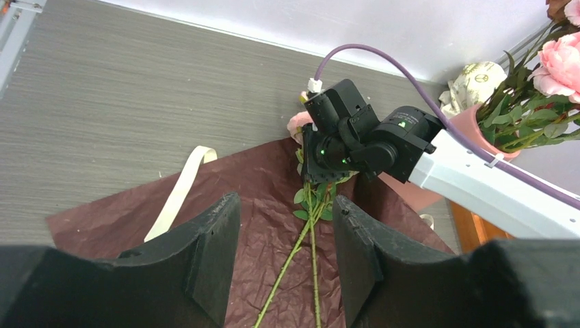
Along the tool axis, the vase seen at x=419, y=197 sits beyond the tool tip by 196 millimetres.
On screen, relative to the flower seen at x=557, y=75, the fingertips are lower.
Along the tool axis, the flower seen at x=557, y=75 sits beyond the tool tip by 173 millimetres.
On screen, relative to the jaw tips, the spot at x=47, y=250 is lower.
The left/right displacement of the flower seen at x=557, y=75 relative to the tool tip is 268 millimetres right.
